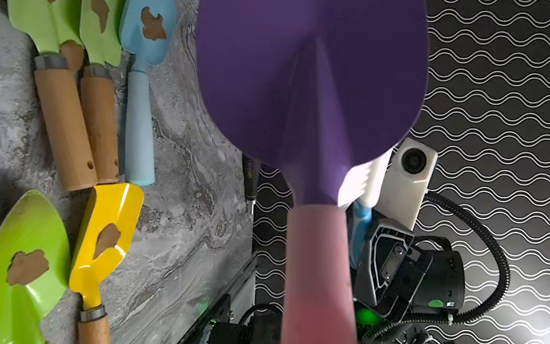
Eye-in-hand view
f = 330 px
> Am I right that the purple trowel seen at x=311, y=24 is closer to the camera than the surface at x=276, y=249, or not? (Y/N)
Y.
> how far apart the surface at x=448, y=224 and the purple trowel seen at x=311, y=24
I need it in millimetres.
764
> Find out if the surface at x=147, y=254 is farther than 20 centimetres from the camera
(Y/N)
Y.
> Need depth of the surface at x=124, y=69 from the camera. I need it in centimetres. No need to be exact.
35
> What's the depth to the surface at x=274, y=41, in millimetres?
108
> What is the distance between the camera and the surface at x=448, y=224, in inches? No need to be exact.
29
